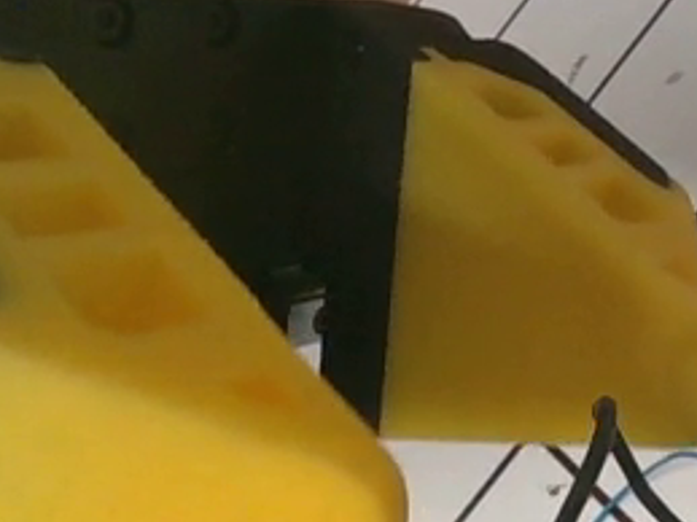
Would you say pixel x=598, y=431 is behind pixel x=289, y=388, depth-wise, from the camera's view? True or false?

True.

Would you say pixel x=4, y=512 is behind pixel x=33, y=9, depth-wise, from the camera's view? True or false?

False.

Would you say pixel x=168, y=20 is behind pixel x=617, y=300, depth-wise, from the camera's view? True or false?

True.

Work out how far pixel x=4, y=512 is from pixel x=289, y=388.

Approximately 0.023 meters.

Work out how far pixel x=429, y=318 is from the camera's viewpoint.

Approximately 0.150 meters.

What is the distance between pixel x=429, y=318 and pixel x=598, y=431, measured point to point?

Approximately 0.034 meters.

